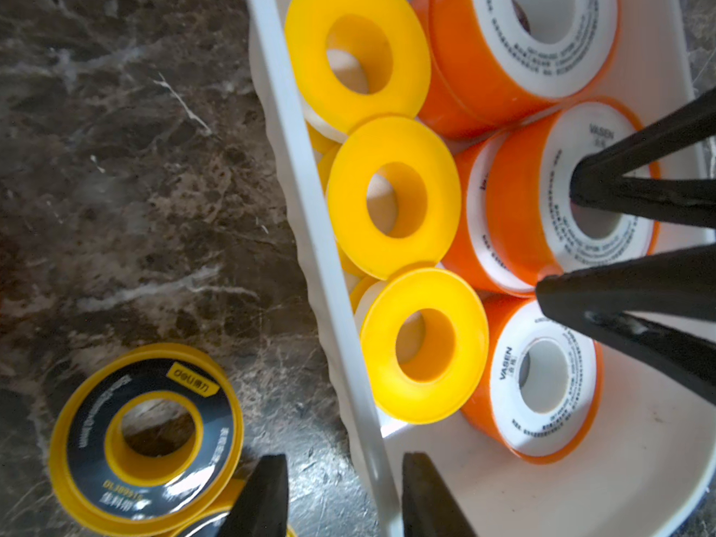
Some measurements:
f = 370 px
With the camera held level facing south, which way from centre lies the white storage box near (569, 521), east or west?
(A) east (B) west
(B) west
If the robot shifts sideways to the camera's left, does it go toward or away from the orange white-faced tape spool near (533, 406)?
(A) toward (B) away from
(B) away from
